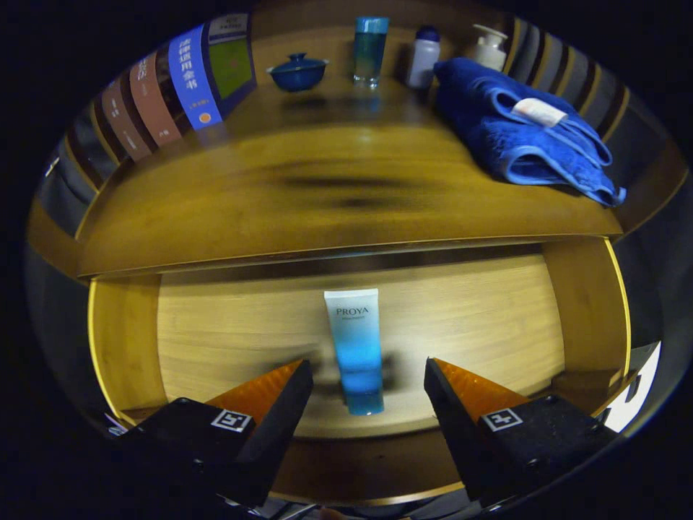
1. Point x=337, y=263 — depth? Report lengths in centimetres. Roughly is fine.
24 centimetres
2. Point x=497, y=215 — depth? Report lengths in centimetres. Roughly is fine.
12 centimetres
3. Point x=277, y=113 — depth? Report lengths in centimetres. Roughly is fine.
18 centimetres
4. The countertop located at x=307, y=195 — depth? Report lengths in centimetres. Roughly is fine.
13 centimetres
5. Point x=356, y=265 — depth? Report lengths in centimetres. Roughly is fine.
23 centimetres
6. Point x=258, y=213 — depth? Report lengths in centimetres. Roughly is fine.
12 centimetres
